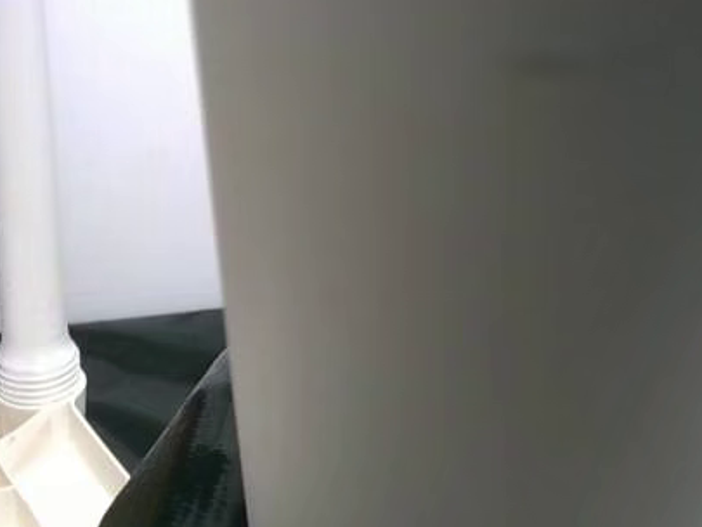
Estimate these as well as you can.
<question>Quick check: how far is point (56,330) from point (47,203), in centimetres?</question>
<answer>Approximately 8.8 cm.</answer>
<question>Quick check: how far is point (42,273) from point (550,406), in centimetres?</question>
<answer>Approximately 46.6 cm.</answer>
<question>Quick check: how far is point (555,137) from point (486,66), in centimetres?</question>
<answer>Approximately 0.6 cm.</answer>
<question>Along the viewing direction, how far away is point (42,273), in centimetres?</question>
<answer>Approximately 46.5 cm.</answer>
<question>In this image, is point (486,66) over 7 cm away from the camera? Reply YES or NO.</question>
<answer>NO.</answer>
